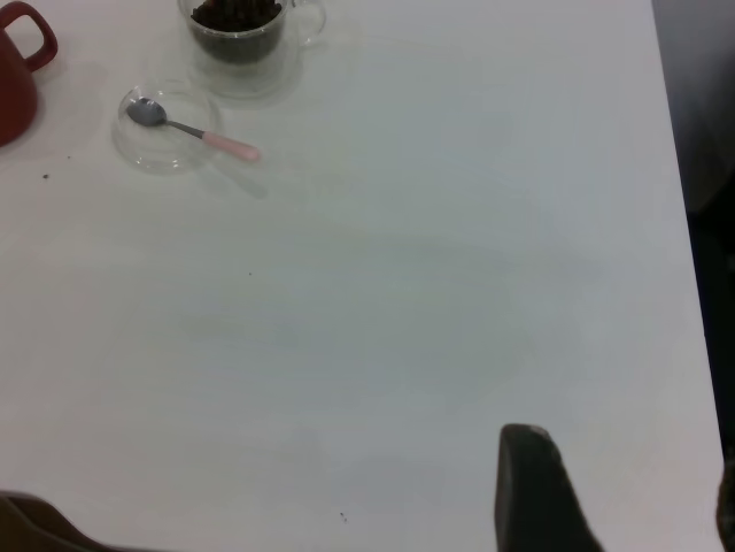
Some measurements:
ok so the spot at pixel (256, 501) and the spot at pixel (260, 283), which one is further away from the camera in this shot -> spot at pixel (260, 283)
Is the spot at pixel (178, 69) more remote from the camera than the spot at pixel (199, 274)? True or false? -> true
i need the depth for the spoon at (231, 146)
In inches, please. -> 22.5
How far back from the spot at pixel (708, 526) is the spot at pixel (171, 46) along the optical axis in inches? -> 6.7
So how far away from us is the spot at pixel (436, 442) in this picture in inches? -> 18.4
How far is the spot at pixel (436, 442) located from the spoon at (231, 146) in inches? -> 11.3
